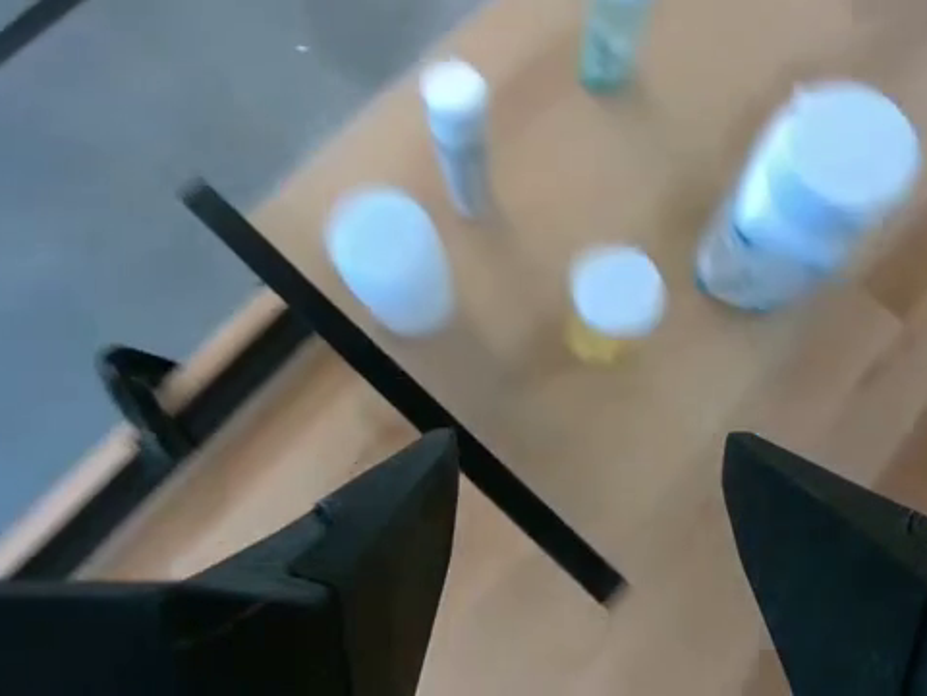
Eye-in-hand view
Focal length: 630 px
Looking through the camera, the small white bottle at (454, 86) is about 0.184 meters away.
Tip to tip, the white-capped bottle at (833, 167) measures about 0.088 meters.
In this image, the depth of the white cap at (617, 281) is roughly 0.185 meters.
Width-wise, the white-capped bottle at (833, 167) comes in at 0.040 meters.
